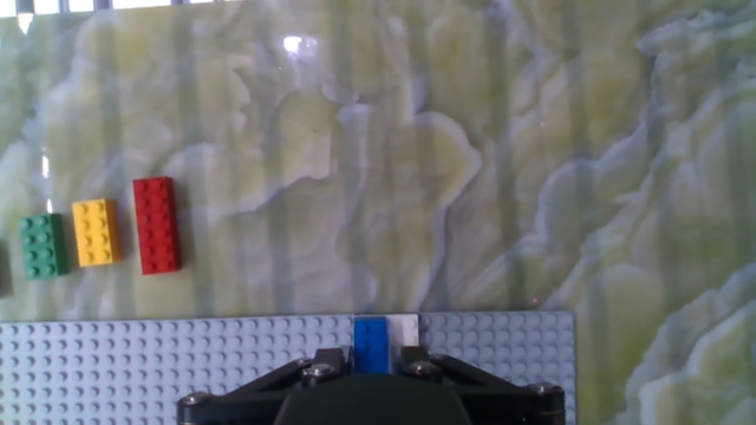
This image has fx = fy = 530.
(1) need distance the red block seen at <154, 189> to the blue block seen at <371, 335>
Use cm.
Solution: 12.8 centimeters
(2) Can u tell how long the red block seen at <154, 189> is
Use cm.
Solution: 4.6 centimeters
